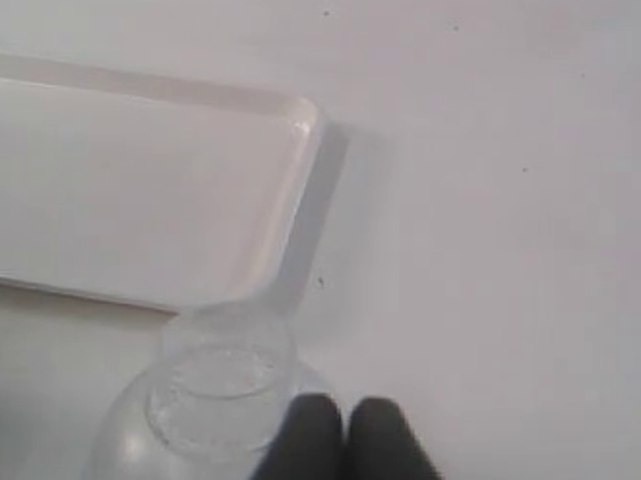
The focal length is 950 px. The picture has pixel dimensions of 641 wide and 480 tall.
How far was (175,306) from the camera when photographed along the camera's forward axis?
1.257 feet

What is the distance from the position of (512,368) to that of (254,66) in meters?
0.274

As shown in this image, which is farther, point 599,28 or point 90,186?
point 599,28

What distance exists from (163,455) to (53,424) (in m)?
0.084

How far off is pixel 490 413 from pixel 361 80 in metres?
0.264

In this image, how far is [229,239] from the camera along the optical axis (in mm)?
428

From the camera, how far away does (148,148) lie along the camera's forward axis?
48.5 cm

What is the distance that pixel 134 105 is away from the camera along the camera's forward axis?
52.0 cm

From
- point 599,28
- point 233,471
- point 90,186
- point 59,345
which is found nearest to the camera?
point 233,471

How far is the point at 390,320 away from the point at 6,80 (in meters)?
0.276

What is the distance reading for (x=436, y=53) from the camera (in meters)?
0.593

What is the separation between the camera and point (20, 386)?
0.354m

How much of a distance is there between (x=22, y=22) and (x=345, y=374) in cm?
36.1

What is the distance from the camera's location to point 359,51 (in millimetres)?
591

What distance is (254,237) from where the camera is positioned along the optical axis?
430 millimetres

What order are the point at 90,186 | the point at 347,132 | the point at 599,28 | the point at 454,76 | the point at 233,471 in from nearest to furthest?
the point at 233,471 < the point at 90,186 < the point at 347,132 < the point at 454,76 < the point at 599,28

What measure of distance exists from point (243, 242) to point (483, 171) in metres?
0.137

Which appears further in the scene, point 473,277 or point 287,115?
point 287,115

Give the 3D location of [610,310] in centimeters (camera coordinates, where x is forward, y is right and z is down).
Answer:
(40.1, 12.2, 3.0)

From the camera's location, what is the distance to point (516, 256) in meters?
0.429

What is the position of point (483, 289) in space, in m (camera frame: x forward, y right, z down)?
(0.409, 0.070, 0.021)

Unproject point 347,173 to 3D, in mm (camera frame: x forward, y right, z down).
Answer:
(478, 14, -34)

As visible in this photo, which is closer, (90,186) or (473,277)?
(473,277)
